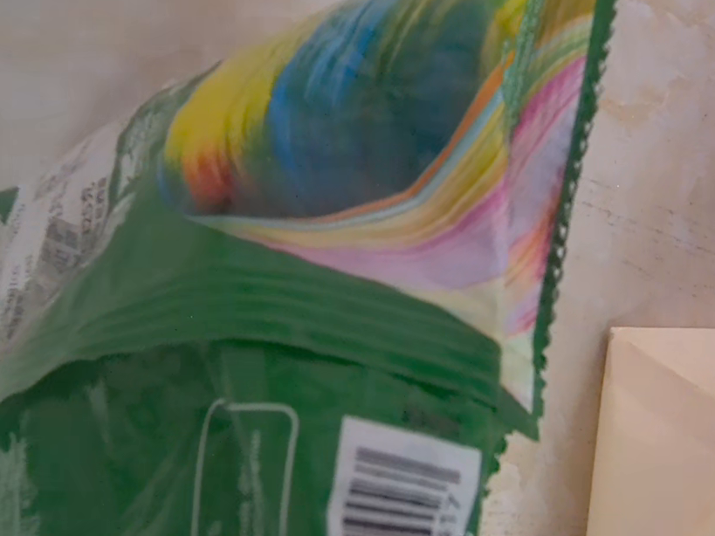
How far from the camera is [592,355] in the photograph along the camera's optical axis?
241mm

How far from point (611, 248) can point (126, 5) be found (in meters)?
0.20

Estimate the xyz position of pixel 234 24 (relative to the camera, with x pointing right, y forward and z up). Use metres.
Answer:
(-0.038, 0.195, 0.072)

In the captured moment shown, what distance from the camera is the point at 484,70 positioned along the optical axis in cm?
7.0

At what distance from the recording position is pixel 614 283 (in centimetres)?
24.4

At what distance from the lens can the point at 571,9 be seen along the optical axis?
7.4 cm

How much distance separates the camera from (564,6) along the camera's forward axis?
0.07 meters

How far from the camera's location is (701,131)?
10.19 inches

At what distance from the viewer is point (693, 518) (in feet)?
0.57

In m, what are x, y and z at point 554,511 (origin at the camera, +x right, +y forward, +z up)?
(0.084, 0.236, -0.096)

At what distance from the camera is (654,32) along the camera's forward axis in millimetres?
249

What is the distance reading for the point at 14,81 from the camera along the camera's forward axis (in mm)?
177

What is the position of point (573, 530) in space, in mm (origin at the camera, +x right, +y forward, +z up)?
(93, 239, -105)

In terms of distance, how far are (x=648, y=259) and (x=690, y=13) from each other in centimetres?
10.7
